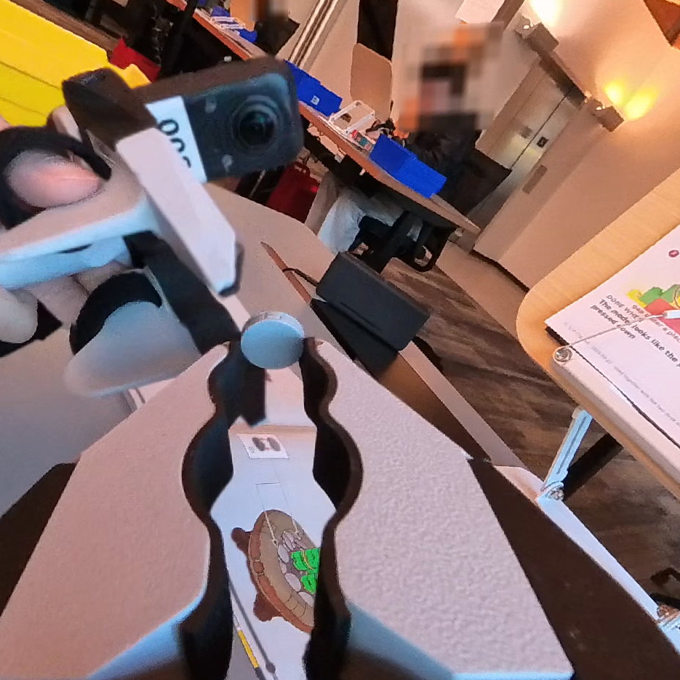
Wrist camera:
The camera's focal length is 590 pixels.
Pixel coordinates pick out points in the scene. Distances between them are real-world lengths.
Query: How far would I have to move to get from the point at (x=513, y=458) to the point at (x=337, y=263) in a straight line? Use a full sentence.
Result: The 3D distance between the point at (x=513, y=458) and the point at (x=337, y=263) comes to 293 millimetres.
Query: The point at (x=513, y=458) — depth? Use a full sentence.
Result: Looking through the camera, the point at (x=513, y=458) is about 649 millimetres away.
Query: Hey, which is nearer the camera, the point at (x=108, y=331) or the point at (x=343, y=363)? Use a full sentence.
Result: Comparing the point at (x=108, y=331) with the point at (x=343, y=363), the nearer to the camera is the point at (x=343, y=363).
